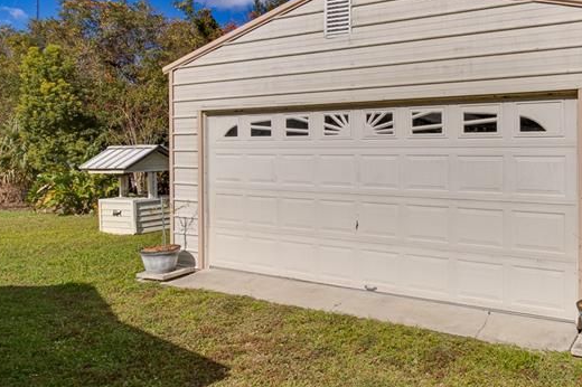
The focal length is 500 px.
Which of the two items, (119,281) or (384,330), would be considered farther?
(119,281)

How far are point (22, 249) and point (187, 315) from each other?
509 centimetres

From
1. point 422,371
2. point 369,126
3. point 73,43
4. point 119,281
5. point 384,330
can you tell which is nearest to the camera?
point 422,371

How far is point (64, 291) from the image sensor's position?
661cm

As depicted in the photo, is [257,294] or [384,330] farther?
[257,294]

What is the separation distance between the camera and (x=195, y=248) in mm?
7220

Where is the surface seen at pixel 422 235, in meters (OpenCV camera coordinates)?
(1.41, 0.44, 5.12)

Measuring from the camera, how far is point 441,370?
11.9 ft

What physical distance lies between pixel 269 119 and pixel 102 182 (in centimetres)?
859

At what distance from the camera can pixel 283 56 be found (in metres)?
6.05

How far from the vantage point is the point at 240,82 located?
654cm

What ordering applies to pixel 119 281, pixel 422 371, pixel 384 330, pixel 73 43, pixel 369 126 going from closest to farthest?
pixel 422 371 < pixel 384 330 < pixel 369 126 < pixel 119 281 < pixel 73 43

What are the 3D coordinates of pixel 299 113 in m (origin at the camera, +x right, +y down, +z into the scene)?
(0.15, -0.97, 6.08)

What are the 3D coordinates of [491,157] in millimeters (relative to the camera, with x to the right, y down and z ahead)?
(1952, -354, 4531)

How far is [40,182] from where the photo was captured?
1491 centimetres

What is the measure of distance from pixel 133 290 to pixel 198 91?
2.65 m

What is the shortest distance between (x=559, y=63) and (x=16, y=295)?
20.9ft

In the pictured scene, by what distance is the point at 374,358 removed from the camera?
12.9 ft

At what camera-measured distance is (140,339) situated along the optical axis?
4794 mm

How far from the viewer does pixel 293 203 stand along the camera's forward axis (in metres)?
6.24

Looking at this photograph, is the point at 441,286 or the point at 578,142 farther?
the point at 441,286

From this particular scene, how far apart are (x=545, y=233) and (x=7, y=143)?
15.9 m

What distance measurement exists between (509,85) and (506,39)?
43cm
